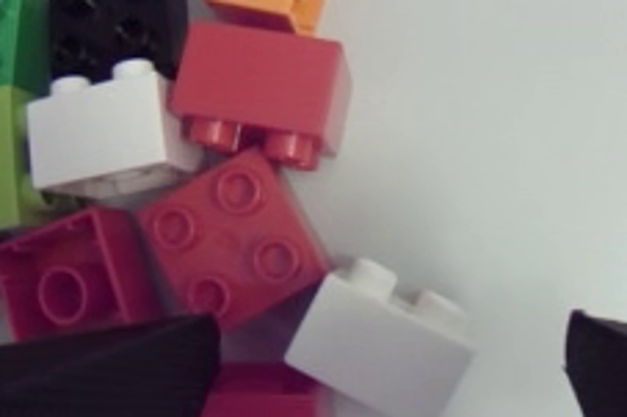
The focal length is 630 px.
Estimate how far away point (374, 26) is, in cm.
15.2
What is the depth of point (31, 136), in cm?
11.6
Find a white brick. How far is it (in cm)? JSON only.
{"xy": [379, 343], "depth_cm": 11.3}
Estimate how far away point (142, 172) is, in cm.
12.3
